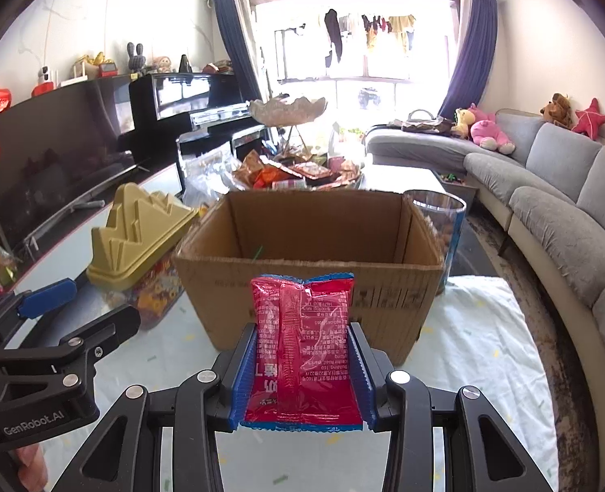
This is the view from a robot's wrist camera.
camera depth of the surface at (x=328, y=165) - 56.0 centimeters
front-most of the surface at (x=449, y=268), the surface at (x=216, y=395) - The surface at (x=216, y=395)
the surface at (x=469, y=79) camera distance - 169.2 centimeters
true distance the surface at (x=216, y=395) to the surface at (x=144, y=145) - 196.4 centimeters
sensor-to-surface at (x=144, y=145) distance - 146.7 centimeters
measured depth of the surface at (x=313, y=426) - 8.7 centimeters
distance between the surface at (x=313, y=426) and the surface at (x=469, y=79) - 293.2 centimeters
